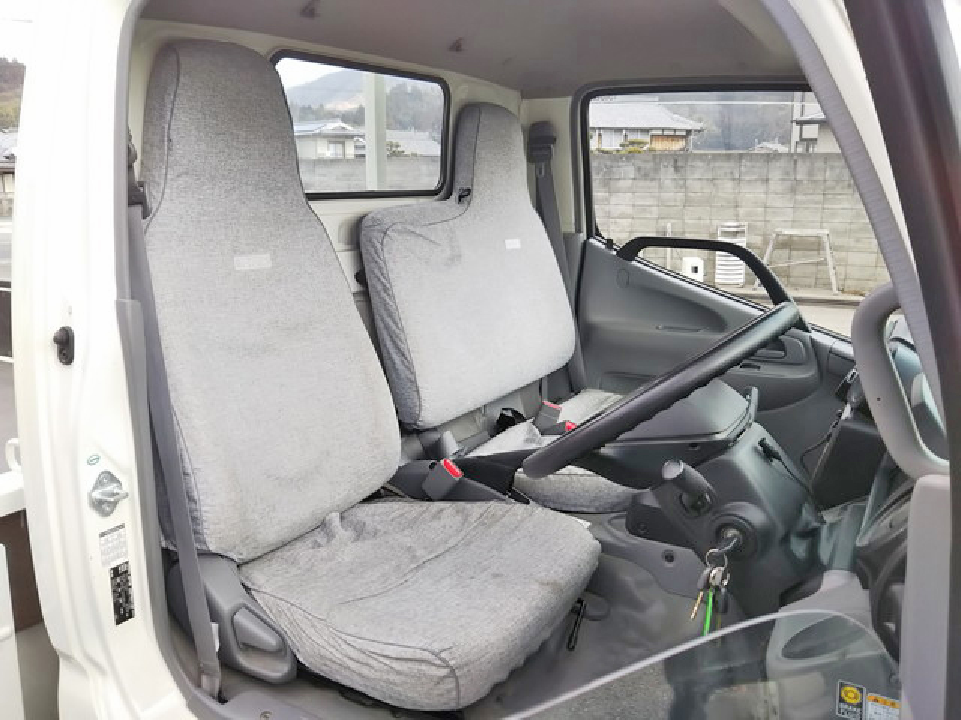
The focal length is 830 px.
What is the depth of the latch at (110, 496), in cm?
116.8
